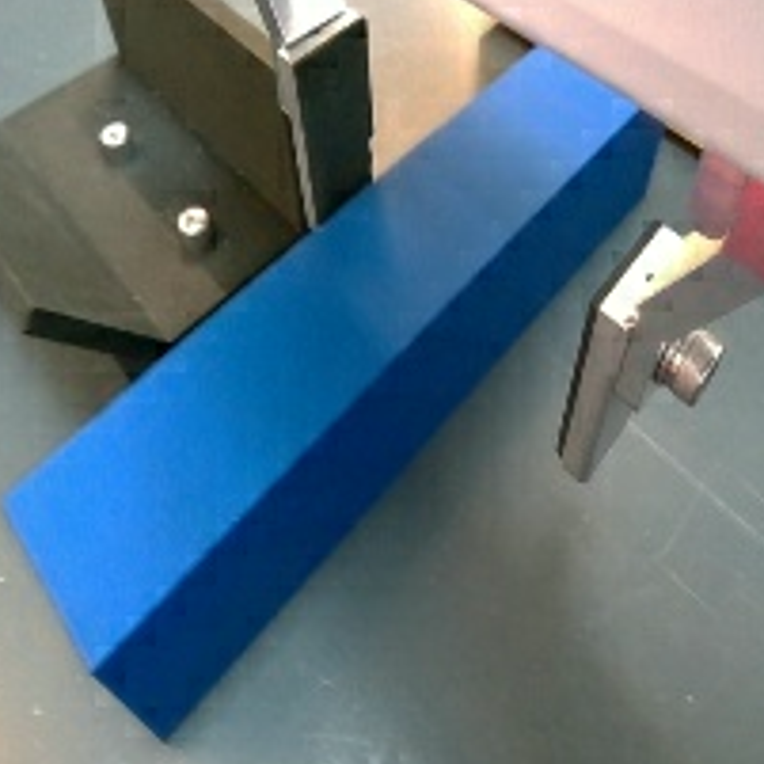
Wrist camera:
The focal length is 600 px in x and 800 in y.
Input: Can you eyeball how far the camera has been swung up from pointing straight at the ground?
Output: Roughly 40 degrees.
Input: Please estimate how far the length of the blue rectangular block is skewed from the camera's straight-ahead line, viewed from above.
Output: Roughly 51 degrees.
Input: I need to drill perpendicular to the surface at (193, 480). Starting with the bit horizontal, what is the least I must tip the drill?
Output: Roughly 90 degrees.
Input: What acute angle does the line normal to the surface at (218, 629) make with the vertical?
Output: Roughly 90 degrees.
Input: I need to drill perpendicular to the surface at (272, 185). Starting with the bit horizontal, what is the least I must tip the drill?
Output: Roughly 0 degrees.
